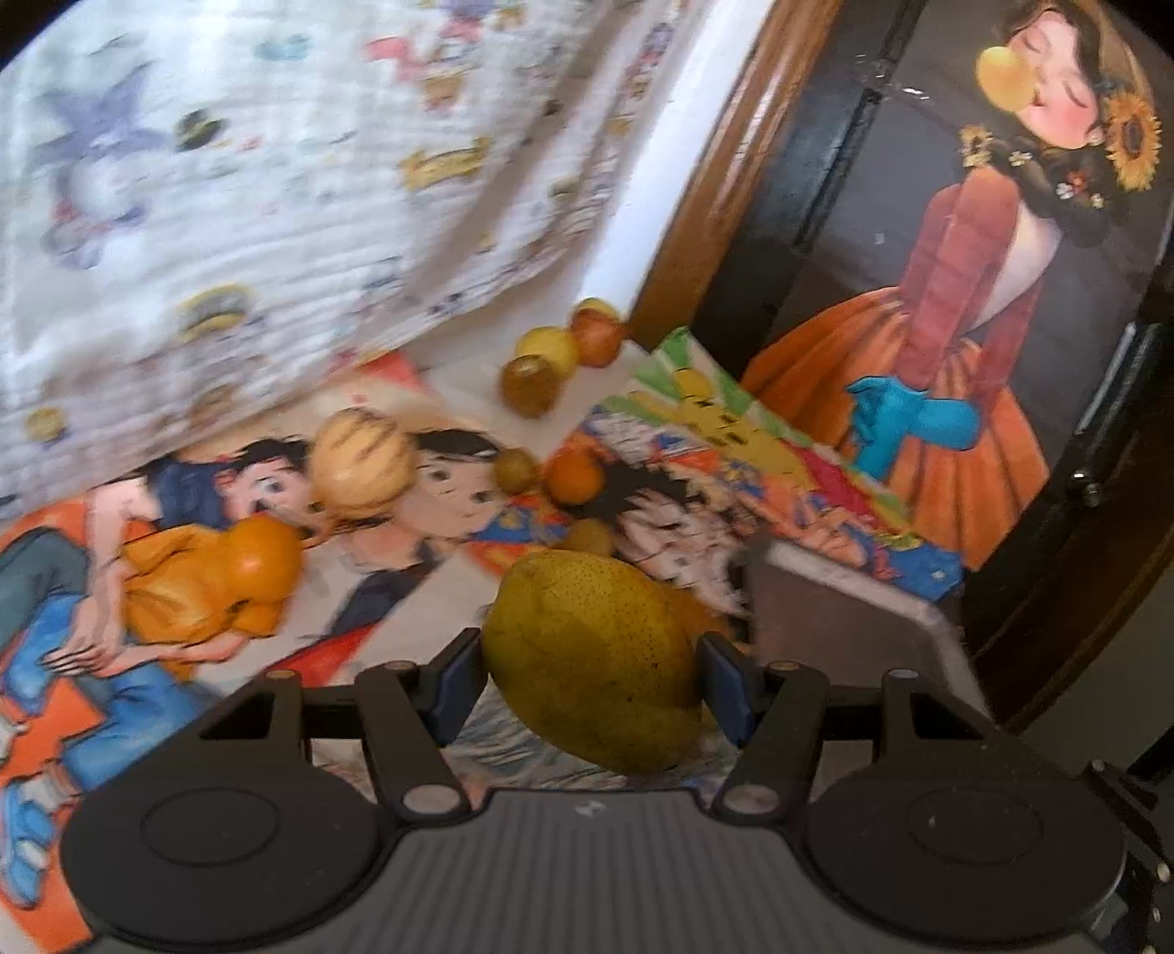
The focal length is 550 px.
Which is nearer to the camera, would you say: the printed cloth seen at [246, 197] or the orange fruit seen at [572, 472]? Format: JSON
Answer: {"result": "printed cloth"}
How wide do my fingers need to spread to hold the orange fruit seen at [572, 472] in meters? Format: JSON
Answer: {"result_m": 0.036}
